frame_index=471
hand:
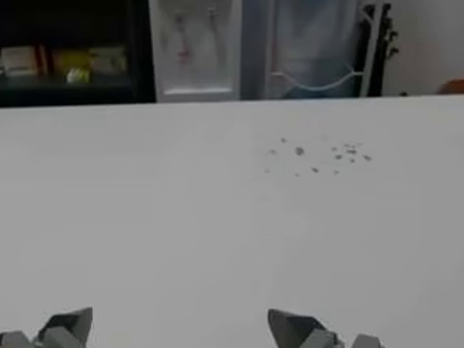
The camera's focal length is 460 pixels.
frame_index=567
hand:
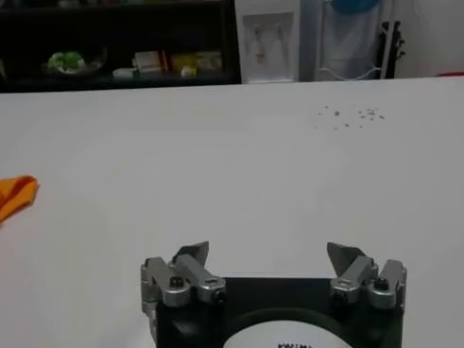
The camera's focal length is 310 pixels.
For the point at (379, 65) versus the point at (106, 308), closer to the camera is the point at (106, 308).
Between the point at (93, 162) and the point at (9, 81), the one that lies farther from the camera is the point at (9, 81).
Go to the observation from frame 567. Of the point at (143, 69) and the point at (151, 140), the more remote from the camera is the point at (143, 69).
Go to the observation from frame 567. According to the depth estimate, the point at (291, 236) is 31.6cm from the camera.
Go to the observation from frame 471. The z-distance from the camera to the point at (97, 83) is 174.8cm.
